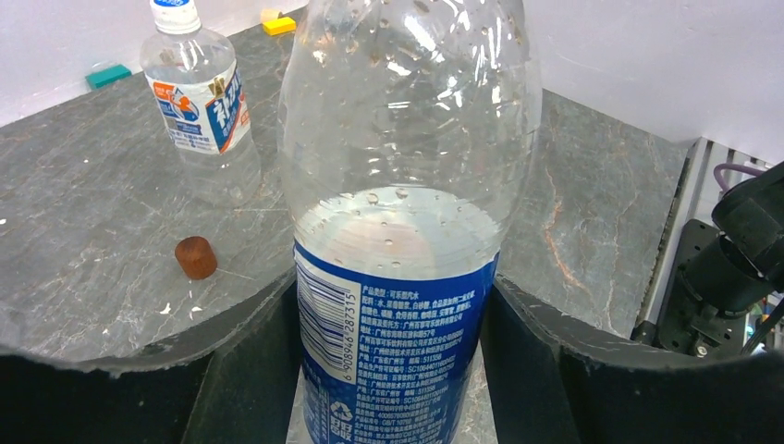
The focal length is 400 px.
- my fingertips and the blue-and-white cap: how far apart?
- 271 mm
